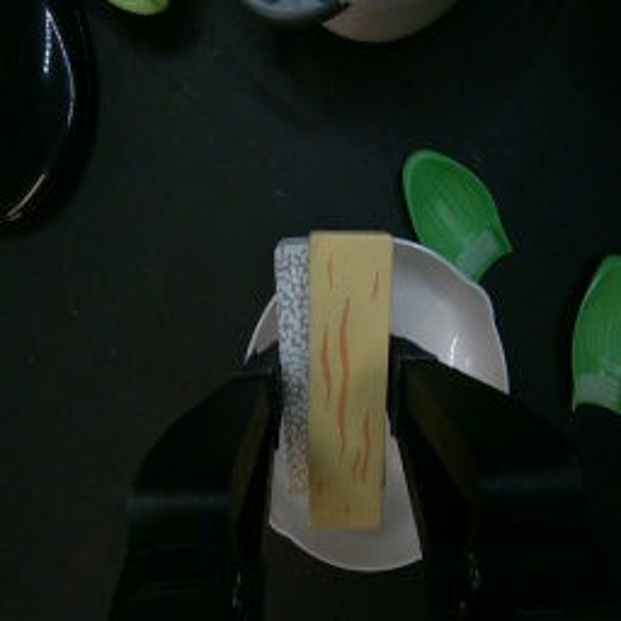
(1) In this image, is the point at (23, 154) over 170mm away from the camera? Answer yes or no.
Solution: yes
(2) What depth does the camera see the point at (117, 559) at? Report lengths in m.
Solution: 0.256m
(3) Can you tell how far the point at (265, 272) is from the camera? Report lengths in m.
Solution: 0.232m
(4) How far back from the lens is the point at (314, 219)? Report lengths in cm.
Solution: 22.6cm
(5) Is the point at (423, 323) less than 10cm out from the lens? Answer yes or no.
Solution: no
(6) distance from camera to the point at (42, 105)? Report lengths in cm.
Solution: 21.2cm
